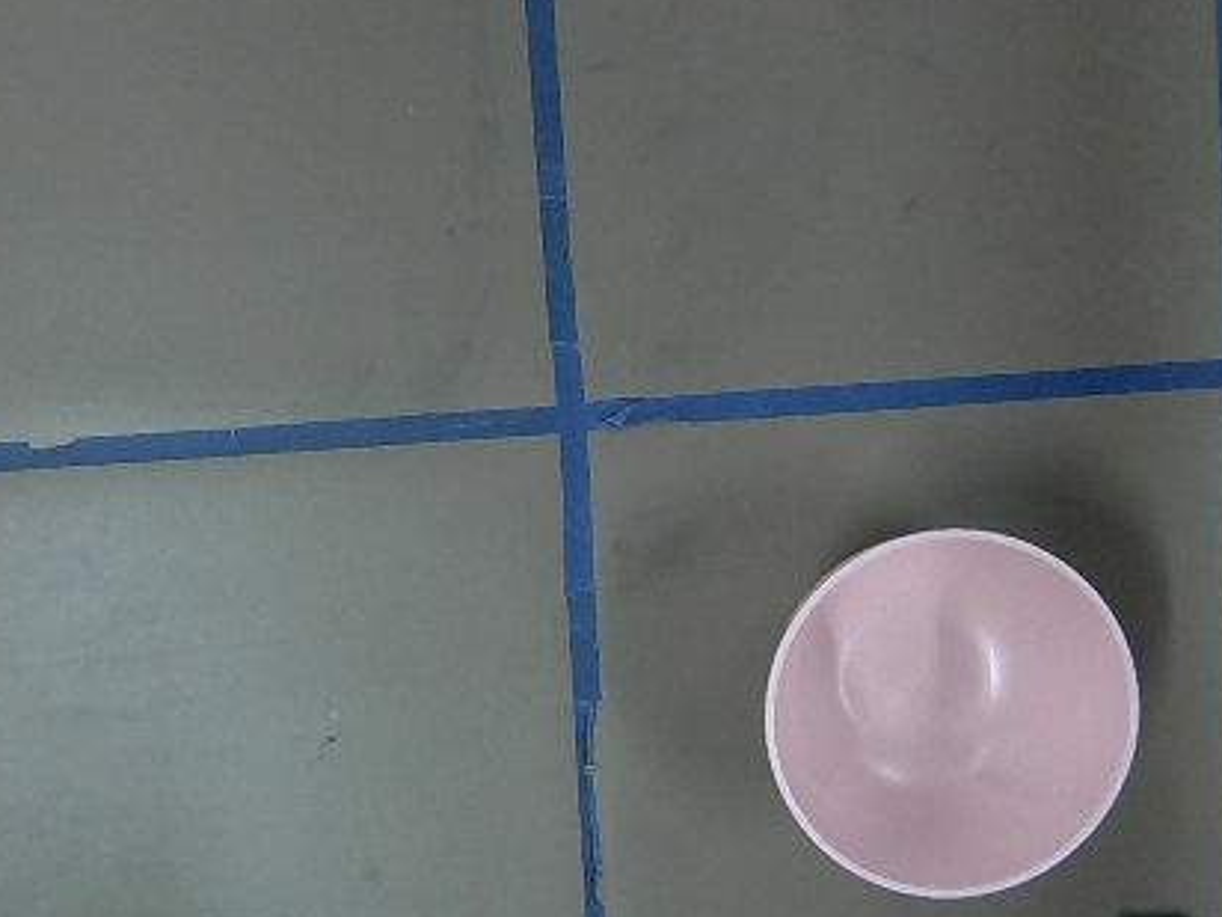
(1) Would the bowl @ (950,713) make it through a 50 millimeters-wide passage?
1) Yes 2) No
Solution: 2) No
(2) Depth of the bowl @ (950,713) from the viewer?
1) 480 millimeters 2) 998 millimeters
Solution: 1) 480 millimeters
